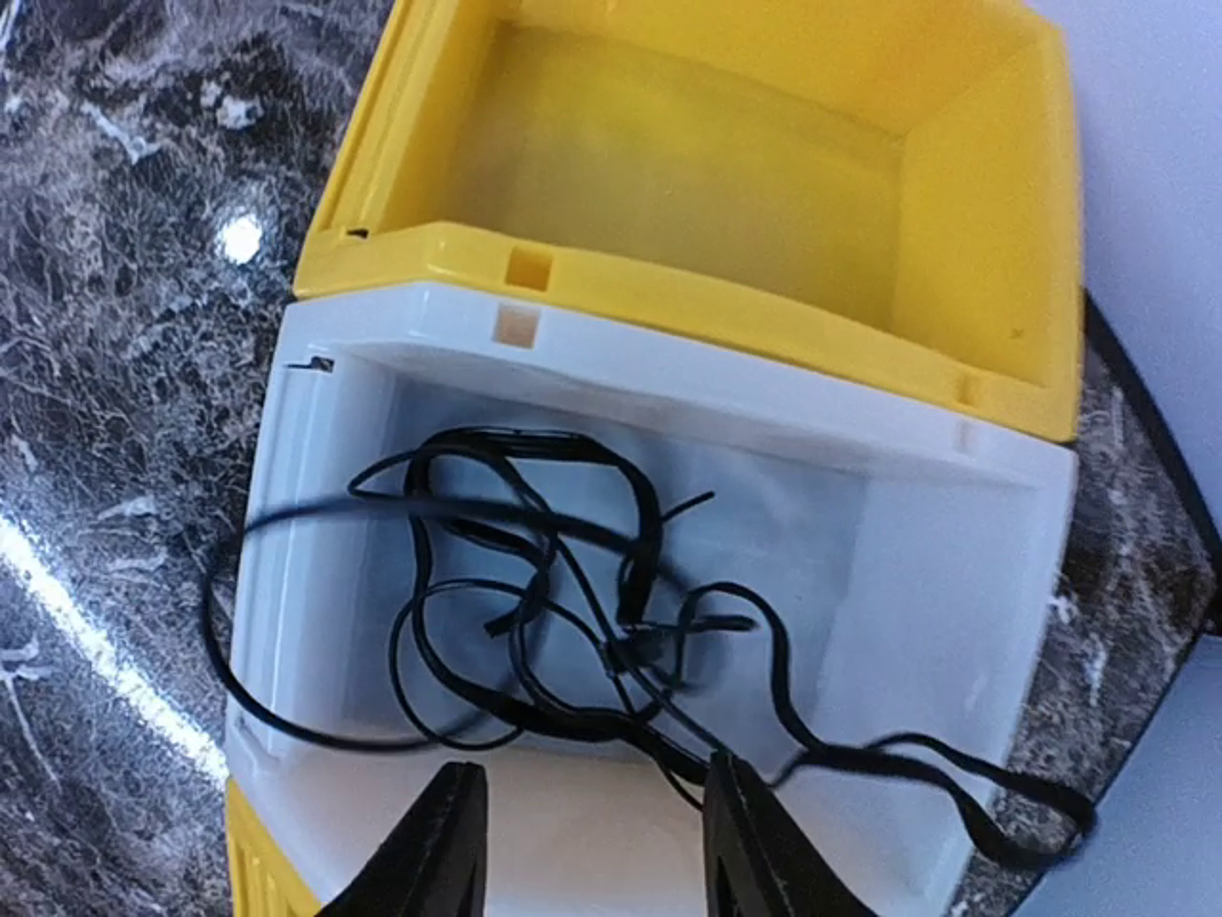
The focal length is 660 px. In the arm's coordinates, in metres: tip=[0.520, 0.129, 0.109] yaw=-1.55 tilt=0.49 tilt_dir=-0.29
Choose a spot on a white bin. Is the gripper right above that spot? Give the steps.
White bin: pixel (898, 524)
Where the gripper would land: (548, 650)
Error right in the picture ≈ 0.098 m
Error up in the picture ≈ 0.035 m
Picture right, in the arm's axes = (cos(yaw), sin(yaw)) = (cos(-1.55), sin(-1.55)) = (0.021, -1.000)
Picture up, in the arm's axes = (-sin(yaw), cos(yaw)) = (1.000, 0.021)
Move = error right × picture right + error up × picture up = 0.098 × (0.021, -1.000) + 0.035 × (1.000, 0.021) = (0.037, -0.097) m
Target = tip + move = (0.520, 0.129) + (0.037, -0.097) = (0.557, 0.032) m
Distance to move = √(0.037² + (-0.097)²) = 0.104 m
Lined up (within 0.02 m)? 0.104 ≥ 0.02, so no
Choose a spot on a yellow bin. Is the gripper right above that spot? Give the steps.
Yellow bin: pixel (829, 186)
Where the gripper would land: (548, 650)
Error right in the picture ≈ 0.091 m
Error up in the picture ≈ 0.142 m
Picture right, in the arm's axes = (cos(yaw), sin(yaw)) = (cos(-1.55), sin(-1.55)) = (0.021, -1.000)
Picture up, in the arm's axes = (-sin(yaw), cos(yaw)) = (1.000, 0.021)
Move = error right × picture right + error up × picture up = 0.091 × (0.021, -1.000) + 0.142 × (1.000, 0.021) = (0.144, -0.088) m
Target = tip + move = (0.520, 0.129) + (0.144, -0.088) = (0.664, 0.041) m
Distance to move = √(0.144² + (-0.088)²) = 0.169 m
Lined up (within 0.02 m)? 0.169 ≥ 0.02, so no
